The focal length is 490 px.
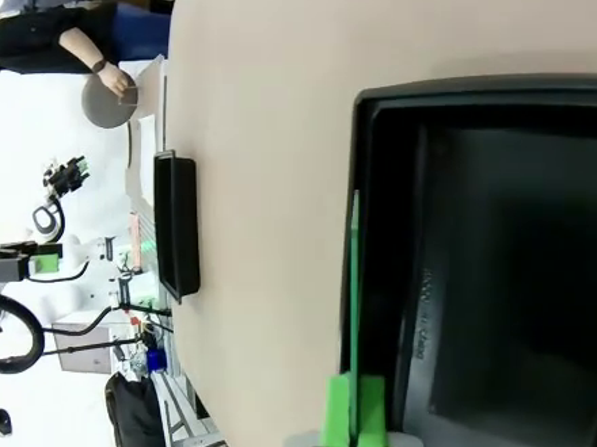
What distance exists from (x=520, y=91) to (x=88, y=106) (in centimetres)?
192.0

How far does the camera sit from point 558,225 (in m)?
0.148

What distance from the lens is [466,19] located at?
0.182 meters

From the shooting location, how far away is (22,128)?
273.8 cm

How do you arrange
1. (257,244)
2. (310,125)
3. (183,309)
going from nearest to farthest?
(310,125) → (257,244) → (183,309)

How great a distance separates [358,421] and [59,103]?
3.222 meters

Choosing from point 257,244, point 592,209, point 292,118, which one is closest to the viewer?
point 592,209

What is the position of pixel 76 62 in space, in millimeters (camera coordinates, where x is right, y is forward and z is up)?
(-872, 1702, 640)

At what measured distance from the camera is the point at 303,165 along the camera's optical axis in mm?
323

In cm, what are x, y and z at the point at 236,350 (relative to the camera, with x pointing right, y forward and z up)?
(-6.5, 48.5, -12.9)

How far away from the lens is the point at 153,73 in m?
1.675

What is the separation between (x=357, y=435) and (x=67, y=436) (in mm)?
3313

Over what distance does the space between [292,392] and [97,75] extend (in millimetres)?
1750

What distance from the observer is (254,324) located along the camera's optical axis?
0.430 meters

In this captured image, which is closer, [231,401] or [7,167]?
[231,401]

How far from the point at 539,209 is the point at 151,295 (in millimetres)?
1752

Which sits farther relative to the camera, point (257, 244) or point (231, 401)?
point (231, 401)

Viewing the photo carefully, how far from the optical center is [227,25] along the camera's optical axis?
459mm

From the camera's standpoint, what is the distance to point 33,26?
1.555 metres

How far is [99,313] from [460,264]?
1843 mm

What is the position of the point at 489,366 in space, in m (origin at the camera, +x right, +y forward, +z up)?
(0.076, 0.178, -0.057)

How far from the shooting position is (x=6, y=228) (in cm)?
276.0

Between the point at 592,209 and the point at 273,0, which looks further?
the point at 273,0
